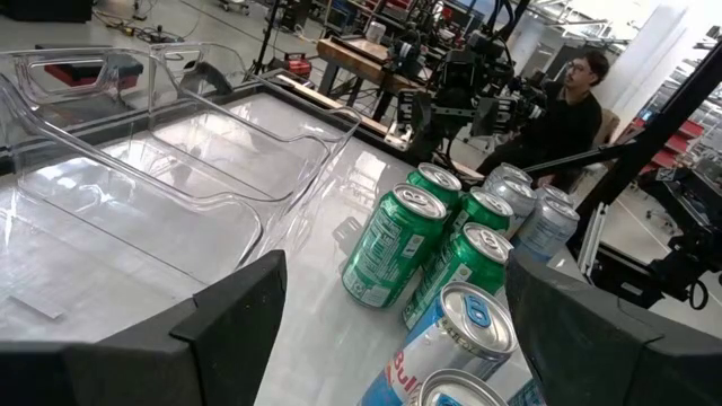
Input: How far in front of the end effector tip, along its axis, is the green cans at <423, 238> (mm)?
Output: 201 mm
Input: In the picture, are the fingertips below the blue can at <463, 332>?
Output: no
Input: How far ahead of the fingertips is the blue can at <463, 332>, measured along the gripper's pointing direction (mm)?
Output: 71 mm
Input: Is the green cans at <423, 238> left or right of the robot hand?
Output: right
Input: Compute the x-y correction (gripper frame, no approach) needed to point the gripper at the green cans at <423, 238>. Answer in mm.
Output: right by 43 mm / down by 83 mm
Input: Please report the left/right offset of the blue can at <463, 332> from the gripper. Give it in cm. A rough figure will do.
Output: right by 5 cm
